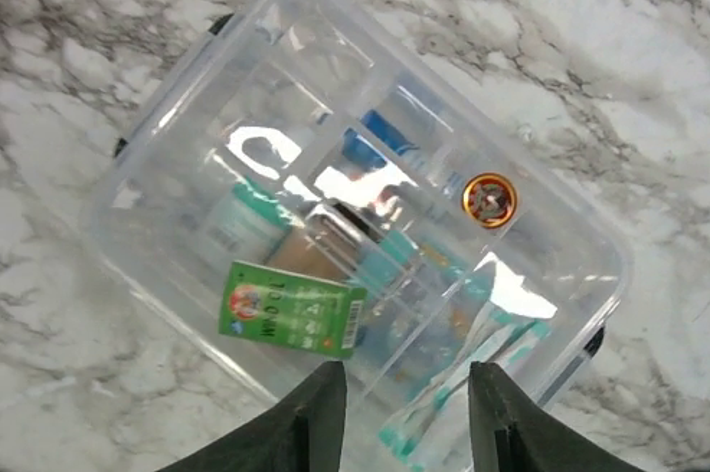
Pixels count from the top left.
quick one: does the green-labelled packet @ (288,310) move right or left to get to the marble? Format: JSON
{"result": "right"}
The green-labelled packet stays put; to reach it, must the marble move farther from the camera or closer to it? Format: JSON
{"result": "closer"}
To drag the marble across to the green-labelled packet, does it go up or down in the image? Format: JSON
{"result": "down"}
